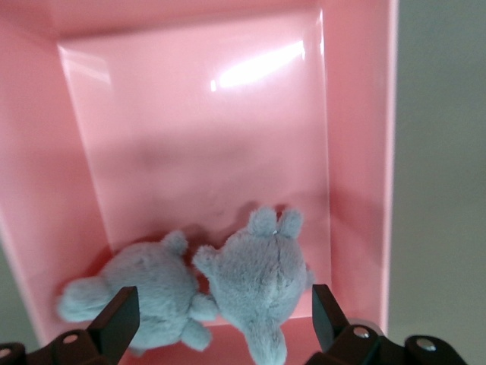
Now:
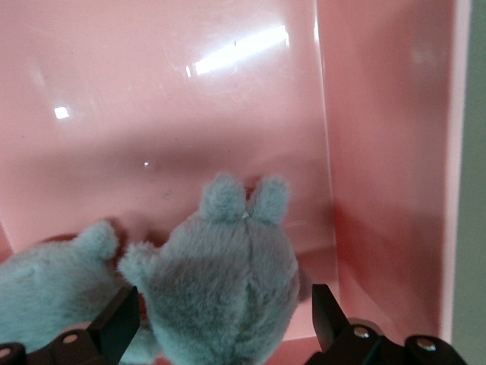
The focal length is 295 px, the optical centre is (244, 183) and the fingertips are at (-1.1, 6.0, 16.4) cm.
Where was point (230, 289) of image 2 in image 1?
[268, 276]
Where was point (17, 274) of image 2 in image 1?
[134, 262]
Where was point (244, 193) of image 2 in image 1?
[276, 219]
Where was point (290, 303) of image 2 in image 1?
[300, 287]
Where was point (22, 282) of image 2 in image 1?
[138, 266]
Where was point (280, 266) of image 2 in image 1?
[296, 264]
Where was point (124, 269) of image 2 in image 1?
[196, 262]
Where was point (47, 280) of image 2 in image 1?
[152, 266]
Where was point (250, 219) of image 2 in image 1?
[278, 234]
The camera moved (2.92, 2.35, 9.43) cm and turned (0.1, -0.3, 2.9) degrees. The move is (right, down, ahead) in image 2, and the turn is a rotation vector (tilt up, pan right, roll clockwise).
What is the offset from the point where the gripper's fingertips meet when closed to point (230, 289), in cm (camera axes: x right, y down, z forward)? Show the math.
Match in image 1: (268, 276)
Lens distortion: small
Without the rotation = (268, 276) rotated by (-0.1, 0.3, -2.9) degrees = (274, 275)
Parallax in x = 274 − 230 = 44 px
Pixels from centre = 274 − 244 = 30 px
Depth = (focal length × move right − pixels from centre × move ahead) ÷ parallax = (295 × 2.92 − 30 × 9.43) ÷ 44 = (861.4 − 282.9) ÷ 44 = 578.5 ÷ 44 = 13.1 cm
Right of the camera = (x − centre x) × depth ÷ focal length = (230 − 244) × 13.1 ÷ 295 = -0.6 cm
Down from the camera = (y − centre y) × depth ÷ focal length = (289 − 183) × 13.1 ÷ 295 = 4.7 cm
From the fingertips = (right, down, depth) − fingertips = (-0.6, 4.7, 13.1) − (-1.1, 6.0, 16.4) = (0.5, -1.3, -3.3) cm
If I closed now, would that point be between the fingertips? maybe
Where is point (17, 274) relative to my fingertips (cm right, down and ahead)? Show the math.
Match in image 1: (134, 262)
Lens distortion: small
Without the rotation = (134, 262) rotated by (-0.1, 0.3, -2.9) degrees = (140, 268)
Parallax in x = 140 − 17 = 123 px
Pixels from centre = 140 − 244 = -104 px
Depth = (focal length × move right − pixels from centre × move ahead) ÷ parallax = (295 × 2.92 − (-104) × 9.43) ÷ 123 = (861.4 − (-980.72)) ÷ 123 = 1842.12 ÷ 123 = 15.0 cm
Right of the camera ≈ -11.7 cm
Down from the camera ≈ 4.7 cm
From the fingertips = (right, down, depth) − fingertips = (-11.7, 4.7, 15.0) − (-1.1, 6.0, 16.4) = (-10.6, -1.3, -1.4) cm
If I closed now, would that point be between the fingertips? no
